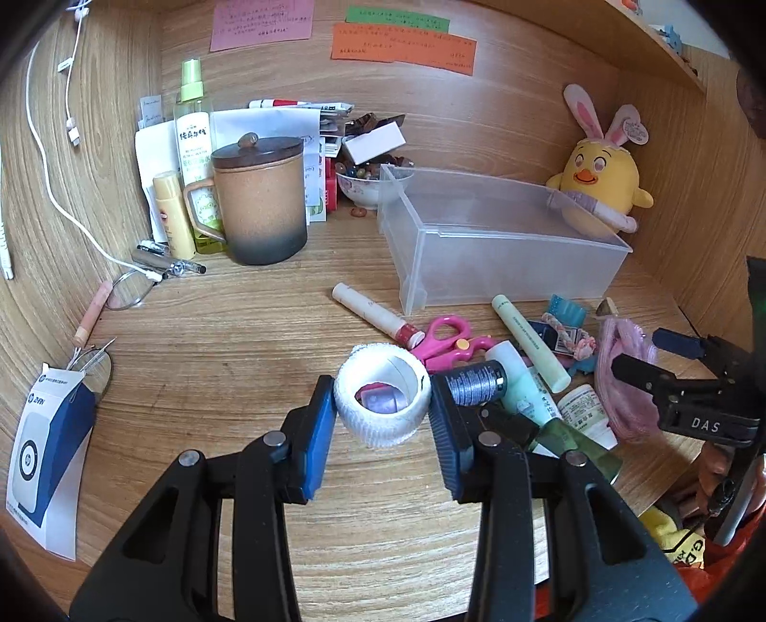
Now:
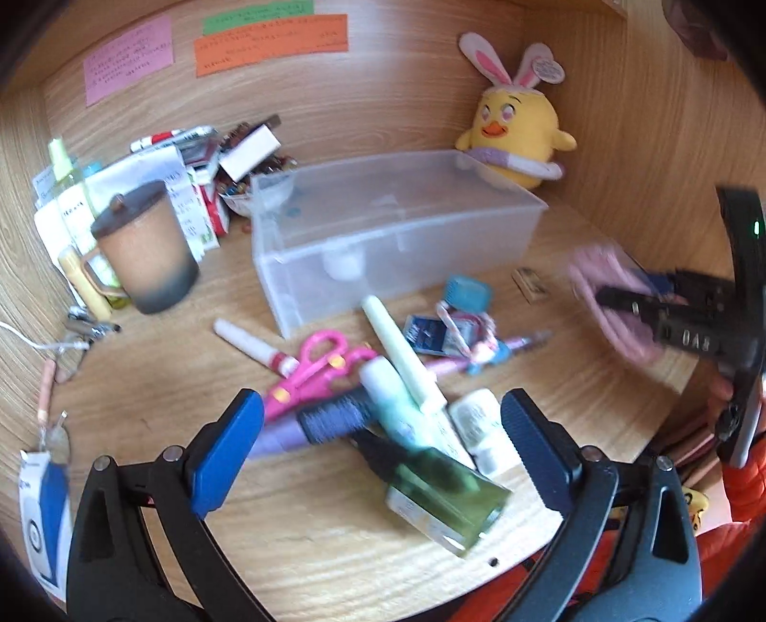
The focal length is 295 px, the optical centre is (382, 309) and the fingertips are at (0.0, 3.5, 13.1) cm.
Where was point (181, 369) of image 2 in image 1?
[282, 322]
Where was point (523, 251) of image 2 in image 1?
[605, 289]
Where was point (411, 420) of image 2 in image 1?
[533, 399]
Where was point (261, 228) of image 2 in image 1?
[410, 205]
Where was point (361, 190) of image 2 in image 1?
[470, 203]
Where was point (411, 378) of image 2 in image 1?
[545, 360]
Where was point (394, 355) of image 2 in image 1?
[525, 341]
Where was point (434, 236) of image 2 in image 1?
[549, 252]
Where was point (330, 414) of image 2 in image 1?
[470, 382]
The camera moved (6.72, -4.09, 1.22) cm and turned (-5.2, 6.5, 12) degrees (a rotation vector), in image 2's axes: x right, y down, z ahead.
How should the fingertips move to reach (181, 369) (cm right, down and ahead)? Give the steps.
Match in image 1: (282, 322)
Lens distortion: too large to triangulate
Estimated depth ≈ 20.0 cm
Right of the camera ≈ -16.8 cm
Down from the camera ≈ 5.0 cm
From the fingertips = (right, down, depth) - fingertips = (-16.8, 5.0, 20.0) - (0.0, 3.5, 13.1) = (-16.8, 1.5, 6.9) cm
Between the fingers? no
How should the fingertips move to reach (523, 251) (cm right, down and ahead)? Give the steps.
Match in image 1: (605, 289)
Lens distortion: too large to triangulate
Estimated depth ≈ 28.0 cm
Right of the camera ≈ 14.7 cm
Down from the camera ≈ -6.0 cm
From the fingertips = (right, down, depth) - fingertips = (14.7, -6.0, 28.0) - (0.0, 3.5, 13.1) = (14.7, -9.5, 14.9) cm
Between the fingers? no
